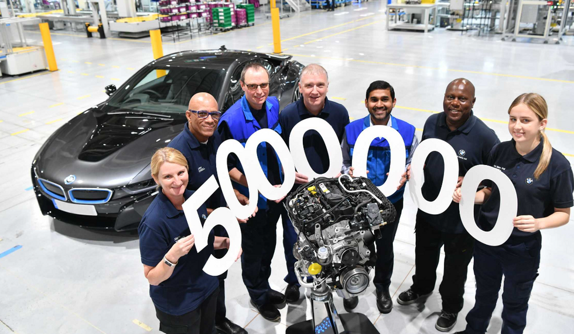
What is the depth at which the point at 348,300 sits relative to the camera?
328 centimetres

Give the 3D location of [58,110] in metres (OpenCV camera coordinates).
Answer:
(-4.45, -1.11, 8.30)

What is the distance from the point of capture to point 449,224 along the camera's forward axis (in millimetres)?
2842

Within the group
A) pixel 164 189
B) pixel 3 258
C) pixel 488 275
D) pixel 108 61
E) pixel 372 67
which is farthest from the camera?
pixel 108 61

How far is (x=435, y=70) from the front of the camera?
9852 millimetres

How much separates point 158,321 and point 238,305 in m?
0.62

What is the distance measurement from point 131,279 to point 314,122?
2.17m

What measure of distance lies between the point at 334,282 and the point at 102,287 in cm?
228

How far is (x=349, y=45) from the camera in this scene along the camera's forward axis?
1308 centimetres

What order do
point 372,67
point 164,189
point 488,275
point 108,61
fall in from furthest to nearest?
point 108,61 → point 372,67 → point 488,275 → point 164,189

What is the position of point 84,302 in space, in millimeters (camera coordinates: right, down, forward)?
(-1650, 1098, 3479)

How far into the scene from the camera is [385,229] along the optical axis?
307 centimetres

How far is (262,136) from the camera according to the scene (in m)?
2.70

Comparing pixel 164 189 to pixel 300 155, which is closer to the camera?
pixel 164 189

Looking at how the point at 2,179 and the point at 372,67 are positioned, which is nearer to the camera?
the point at 2,179

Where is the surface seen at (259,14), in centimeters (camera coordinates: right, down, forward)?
(-137, -764, 2141)

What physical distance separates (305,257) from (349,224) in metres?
0.29

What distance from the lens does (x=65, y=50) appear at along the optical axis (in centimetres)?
1429

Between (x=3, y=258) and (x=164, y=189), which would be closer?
(x=164, y=189)

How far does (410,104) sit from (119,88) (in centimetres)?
491

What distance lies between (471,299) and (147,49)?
12870mm

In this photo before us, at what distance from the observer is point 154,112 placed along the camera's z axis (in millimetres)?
4797

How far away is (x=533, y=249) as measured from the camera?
2410mm
